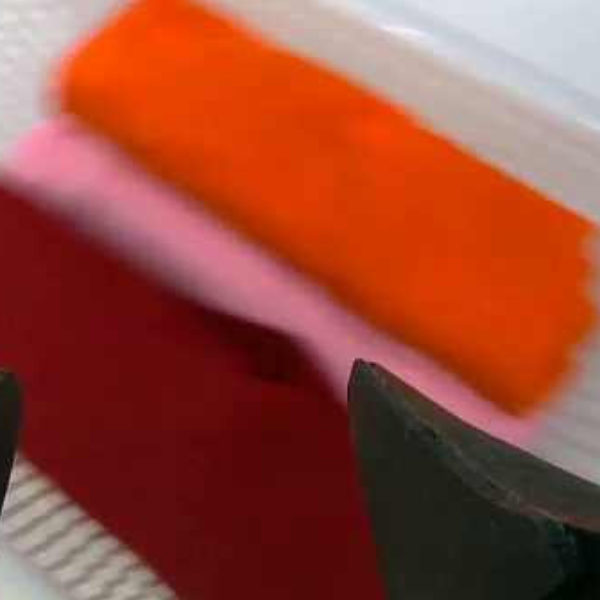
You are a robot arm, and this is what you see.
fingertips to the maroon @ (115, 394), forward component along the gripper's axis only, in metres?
About 0.067 metres.
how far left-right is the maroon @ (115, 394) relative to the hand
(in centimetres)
Estimate: 3.1 centimetres left.
